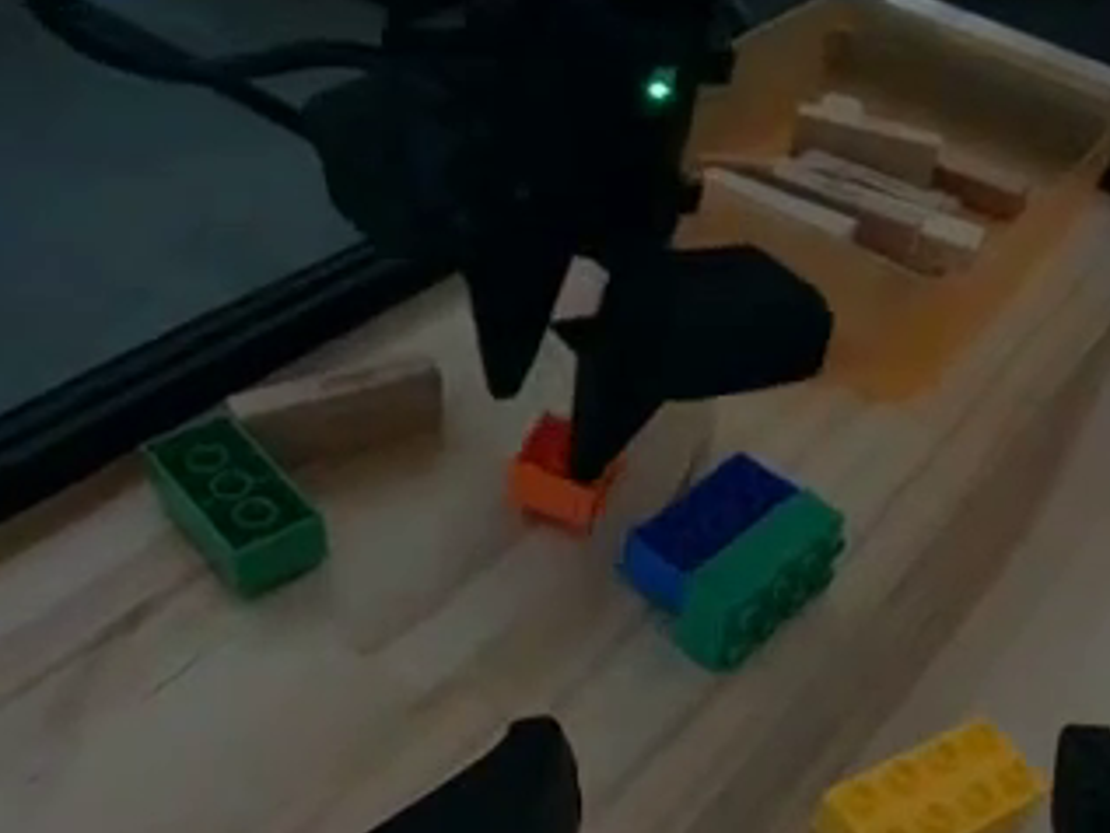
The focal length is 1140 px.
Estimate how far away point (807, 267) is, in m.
0.472
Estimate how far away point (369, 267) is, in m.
0.476
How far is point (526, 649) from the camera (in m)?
0.372
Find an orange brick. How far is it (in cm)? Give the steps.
Position in the image: (551, 495)
Opposite edges: (518, 453), (602, 495)
Apparent span = √((602 - 518)² + (495 - 453)²) = 94 px
Actual span ≈ 3.4 cm
Depth = focal length · actual span / apparent span = 1140 · 3.4 / 94 = 41.2 cm
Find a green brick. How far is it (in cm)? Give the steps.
Position in the image: (239, 509)
Opposite edges: (189, 540), (278, 466)
Apparent span = √((278 - 189)² + (540 - 466)²) = 116 px
Actual span ≈ 3.8 cm
Depth = focal length · actual span / apparent span = 1140 · 3.8 / 116 = 37.3 cm
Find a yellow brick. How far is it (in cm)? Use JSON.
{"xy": [915, 810], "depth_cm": 32.9}
